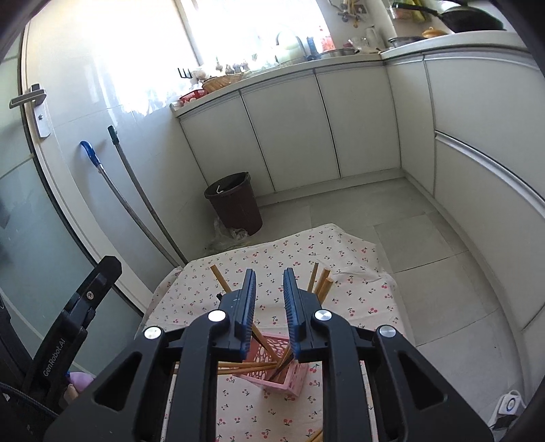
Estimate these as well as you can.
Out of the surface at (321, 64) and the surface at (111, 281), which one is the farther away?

The surface at (321, 64).

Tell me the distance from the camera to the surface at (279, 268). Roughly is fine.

50 cm.

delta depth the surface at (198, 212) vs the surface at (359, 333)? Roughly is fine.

106 cm.

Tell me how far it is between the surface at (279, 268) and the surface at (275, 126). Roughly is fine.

83 cm.

